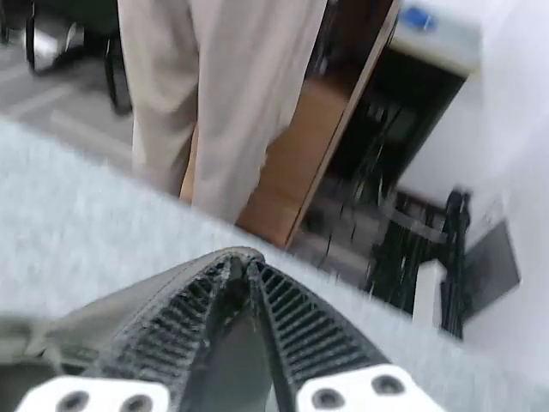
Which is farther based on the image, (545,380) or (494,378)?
(545,380)

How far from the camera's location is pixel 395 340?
400 mm

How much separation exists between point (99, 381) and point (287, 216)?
1.152 m

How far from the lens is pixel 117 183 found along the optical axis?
45.1 cm

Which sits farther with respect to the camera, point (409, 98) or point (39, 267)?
point (409, 98)

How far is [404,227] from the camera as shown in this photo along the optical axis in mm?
1463

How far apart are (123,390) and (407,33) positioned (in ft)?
4.007

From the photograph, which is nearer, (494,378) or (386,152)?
(494,378)

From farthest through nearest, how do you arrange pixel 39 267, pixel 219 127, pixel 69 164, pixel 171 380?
pixel 219 127, pixel 69 164, pixel 39 267, pixel 171 380

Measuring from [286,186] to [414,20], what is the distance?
2.114ft

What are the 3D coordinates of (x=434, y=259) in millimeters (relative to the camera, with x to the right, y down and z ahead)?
(532, 189, 1264)

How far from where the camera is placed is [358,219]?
147.6 centimetres

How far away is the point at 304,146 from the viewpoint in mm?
1039

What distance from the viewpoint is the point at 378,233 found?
1.453 m

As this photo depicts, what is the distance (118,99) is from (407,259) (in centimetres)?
125.9

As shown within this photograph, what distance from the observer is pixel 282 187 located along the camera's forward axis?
114.8 centimetres

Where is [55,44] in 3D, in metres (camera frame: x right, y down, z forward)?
(-0.901, -0.660, 1.644)

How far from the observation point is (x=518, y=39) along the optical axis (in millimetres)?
1206

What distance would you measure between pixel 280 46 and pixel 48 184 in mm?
366

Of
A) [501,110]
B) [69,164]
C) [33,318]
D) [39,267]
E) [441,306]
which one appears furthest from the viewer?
[501,110]

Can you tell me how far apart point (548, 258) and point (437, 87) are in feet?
1.925

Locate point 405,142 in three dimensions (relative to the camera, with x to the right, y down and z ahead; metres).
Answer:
(0.477, -0.205, 1.375)

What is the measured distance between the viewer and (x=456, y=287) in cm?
115.4
